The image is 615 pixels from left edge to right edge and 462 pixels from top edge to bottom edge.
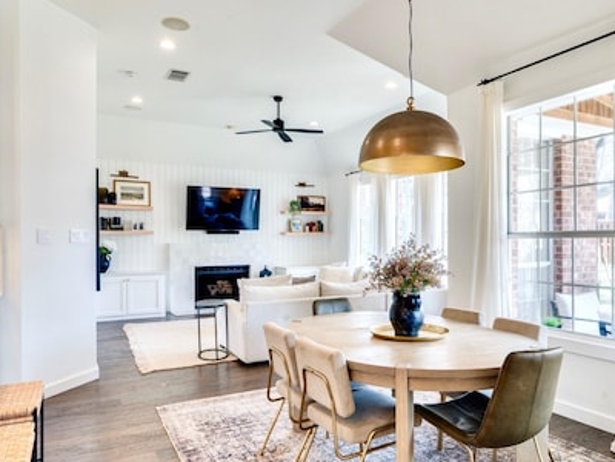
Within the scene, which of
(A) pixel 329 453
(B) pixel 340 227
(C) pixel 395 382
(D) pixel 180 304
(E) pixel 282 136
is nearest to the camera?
(C) pixel 395 382

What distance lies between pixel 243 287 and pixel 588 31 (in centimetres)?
364

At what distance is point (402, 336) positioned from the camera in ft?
8.19

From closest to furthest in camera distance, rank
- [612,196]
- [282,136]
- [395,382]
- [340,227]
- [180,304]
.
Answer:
[395,382] < [612,196] < [282,136] < [180,304] < [340,227]

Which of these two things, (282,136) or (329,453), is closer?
(329,453)

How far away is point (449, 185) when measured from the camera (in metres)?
4.52

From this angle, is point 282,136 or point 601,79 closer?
point 601,79

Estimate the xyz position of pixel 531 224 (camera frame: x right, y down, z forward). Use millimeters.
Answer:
(1936, -53, 3949)

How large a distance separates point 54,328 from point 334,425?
9.29ft

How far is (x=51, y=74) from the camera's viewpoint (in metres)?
3.78

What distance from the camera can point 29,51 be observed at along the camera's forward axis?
3.61m

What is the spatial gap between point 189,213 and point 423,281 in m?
6.31

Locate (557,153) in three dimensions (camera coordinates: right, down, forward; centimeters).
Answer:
(205, -63, 377)

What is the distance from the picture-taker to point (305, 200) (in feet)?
30.6

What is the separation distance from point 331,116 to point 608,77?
461 cm

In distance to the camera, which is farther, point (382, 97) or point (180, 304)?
point (180, 304)

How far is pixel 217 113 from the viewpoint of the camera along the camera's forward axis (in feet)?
23.8

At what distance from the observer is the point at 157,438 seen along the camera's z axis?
2.97 metres

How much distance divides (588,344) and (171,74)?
5.12 metres

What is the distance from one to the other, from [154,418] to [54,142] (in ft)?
7.86

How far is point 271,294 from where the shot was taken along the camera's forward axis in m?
4.70

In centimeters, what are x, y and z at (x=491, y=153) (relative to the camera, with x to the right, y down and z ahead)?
(157, -66, 393)

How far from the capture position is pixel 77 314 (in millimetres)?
3980
